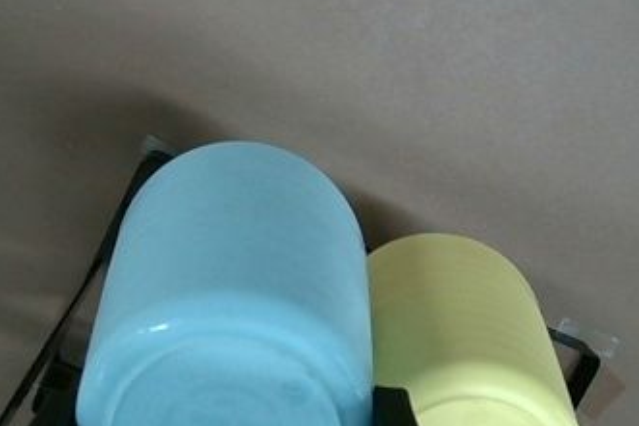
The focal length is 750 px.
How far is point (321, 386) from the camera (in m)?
0.14
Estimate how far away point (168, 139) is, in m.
0.33
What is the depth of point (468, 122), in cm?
33.1
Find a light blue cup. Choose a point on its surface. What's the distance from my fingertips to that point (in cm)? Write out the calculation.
Where the fingertips would meet: pixel (229, 423), depth ≈ 16.4 cm
Light blue cup: pixel (228, 363), depth ≈ 14.5 cm
Ahead = object depth - fingertip depth = 14.5 - 16.4 = -1.9 cm
Right of the fingertips ≈ 0.1 cm
Down from the fingertips ≈ -1.9 cm
Distance = √(ahead² + right² + down²) = √((-1.9)² + 0.1² + (-1.9)²) = 2.7 cm
